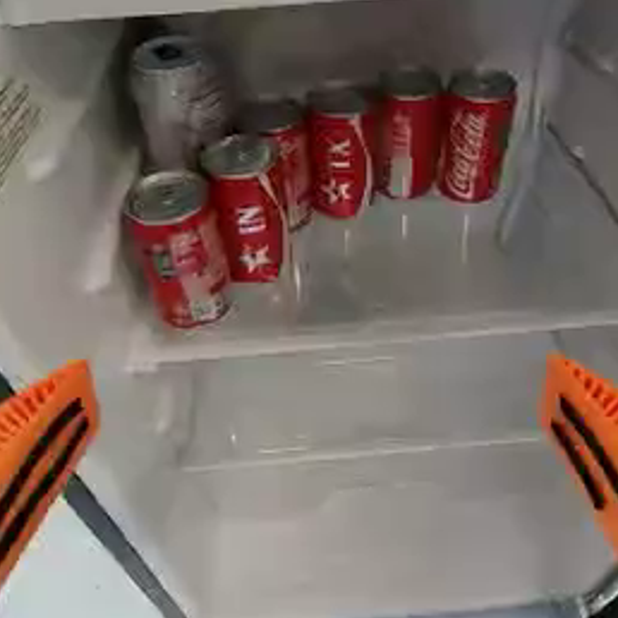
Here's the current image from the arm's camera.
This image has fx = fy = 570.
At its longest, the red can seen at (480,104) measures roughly 0.108 m.
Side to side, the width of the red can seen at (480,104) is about 0.049 m.
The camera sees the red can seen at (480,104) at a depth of 0.434 m.
